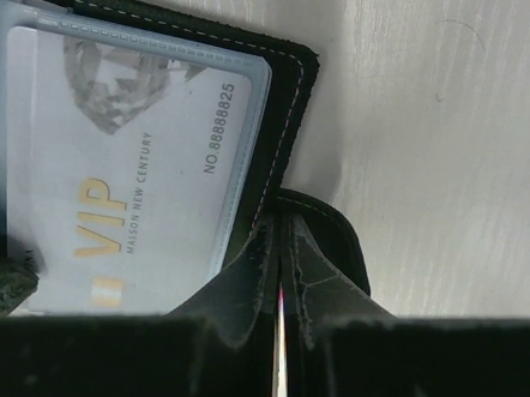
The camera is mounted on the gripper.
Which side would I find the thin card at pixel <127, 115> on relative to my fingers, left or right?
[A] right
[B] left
B
